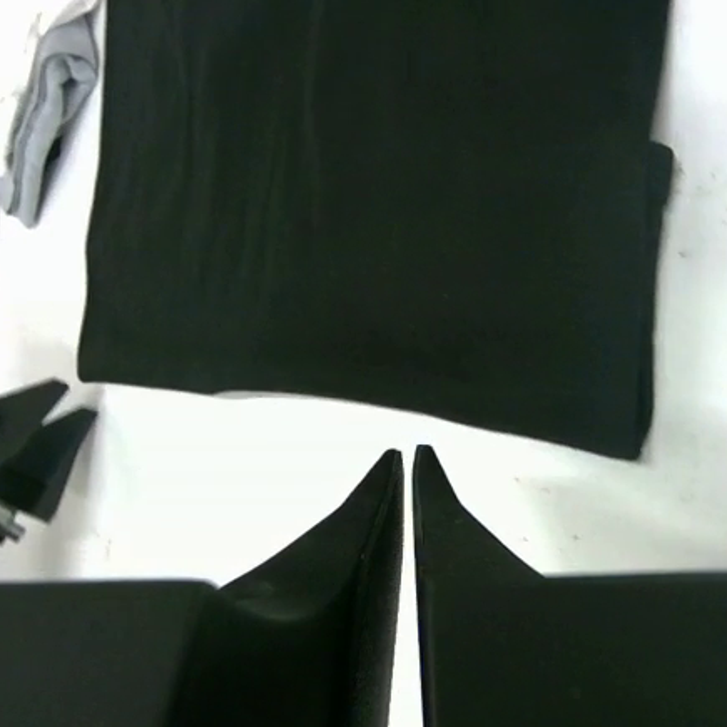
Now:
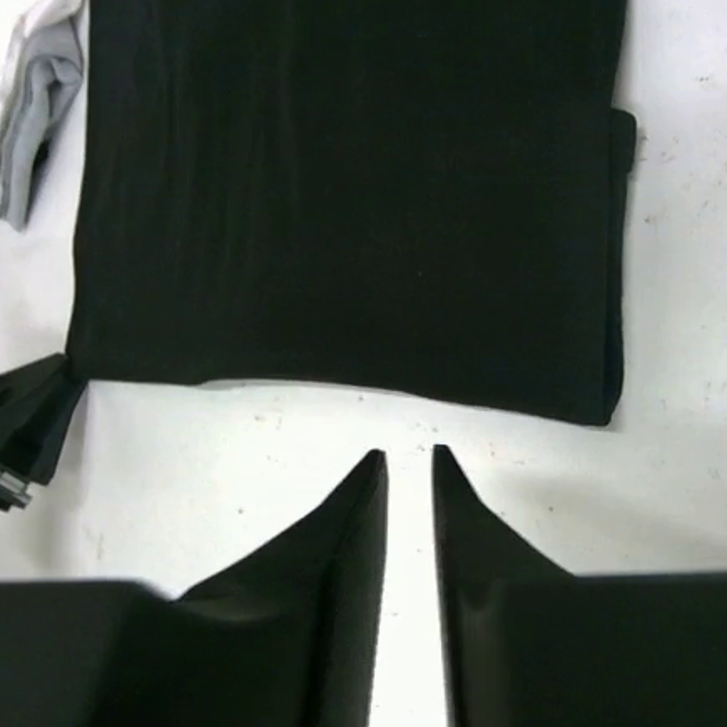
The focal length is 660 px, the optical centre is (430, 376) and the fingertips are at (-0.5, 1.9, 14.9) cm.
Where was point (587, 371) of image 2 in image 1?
[618, 403]
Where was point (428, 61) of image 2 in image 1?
[458, 80]
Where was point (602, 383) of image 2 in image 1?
[635, 415]
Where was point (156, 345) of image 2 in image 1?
[171, 352]
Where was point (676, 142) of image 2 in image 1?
[712, 177]
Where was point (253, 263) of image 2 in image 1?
[273, 275]
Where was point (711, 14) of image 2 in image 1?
out of view
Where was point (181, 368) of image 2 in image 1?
[197, 376]
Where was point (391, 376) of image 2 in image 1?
[416, 397]
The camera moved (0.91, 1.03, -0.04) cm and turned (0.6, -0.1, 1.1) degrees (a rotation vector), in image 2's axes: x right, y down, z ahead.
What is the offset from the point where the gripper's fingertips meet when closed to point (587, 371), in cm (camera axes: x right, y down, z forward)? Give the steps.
Match in image 1: (618, 403)
Lens distortion: small
Without the rotation = (618, 403) rotated by (-0.6, 0.1, -1.1) degrees = (620, 406)
Shift in y = 406 - 371 = 35 px
Pixels from centre = 406 - 376 = 30 px
Depth = (focal length * move down - pixels from centre * move ahead) / shift = (660 * 1.03 - 30 * (-0.04)) / 35 = (679.8 - (-1.2)) / 35 = 681 / 35 = 19.5 cm
Right of the camera = (x - centre x) * depth / focal length = (587 - 430) * 19.5 / 660 = 4.6 cm
Down from the camera = (y - centre y) * depth / focal length = (371 - 376) * 19.5 / 660 = -0.1 cm
From the fingertips = (right, down, depth) - fingertips = (4.6, -0.1, 19.5) - (-0.5, 1.9, 14.9) = (5.1, -2.0, 4.6) cm
If I closed now, would that point be between the fingertips? no
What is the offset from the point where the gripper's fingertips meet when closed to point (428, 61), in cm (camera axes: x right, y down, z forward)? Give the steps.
Match in image 1: (458, 80)
Lens distortion: small
Without the rotation = (458, 80) rotated by (-0.6, 0.1, -1.1) degrees = (453, 88)
Shift in y = 88 - 61 = 27 px
Pixels from centre = 88 - 376 = -288 px
Depth = (focal length * move down - pixels from centre * move ahead) / shift = (660 * 1.03 - (-288) * (-0.04)) / 27 = (679.8 - 11.52) / 27 = 668.28 / 27 = 24.8 cm
Right of the camera = (x - centre x) * depth / focal length = (428 - 430) * 24.8 / 660 = -0.1 cm
Down from the camera = (y - centre y) * depth / focal length = (61 - 376) * 24.8 / 660 = -11.8 cm
From the fingertips = (right, down, depth) - fingertips = (-0.1, -11.8, 24.8) - (-0.5, 1.9, 14.9) = (0.4, -13.7, 9.9) cm
If I closed now, would that point be between the fingertips? no
